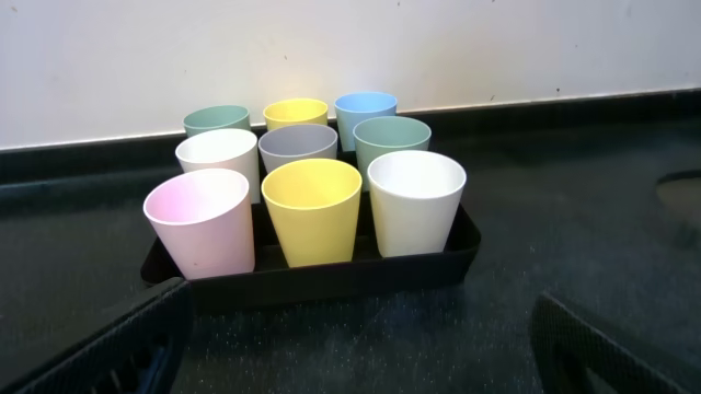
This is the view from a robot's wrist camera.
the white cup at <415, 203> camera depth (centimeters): 24.4
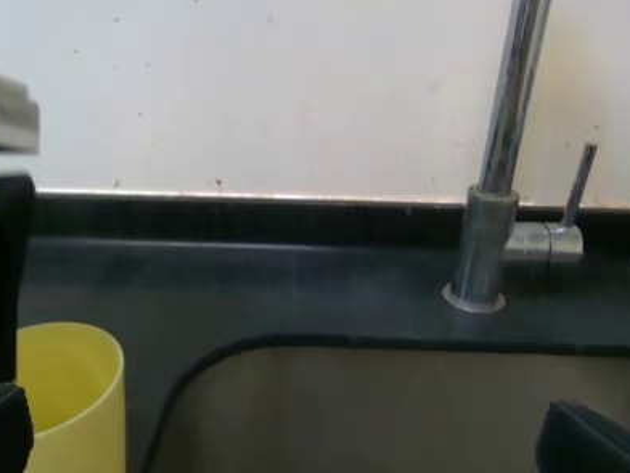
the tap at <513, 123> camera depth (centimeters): 36.6
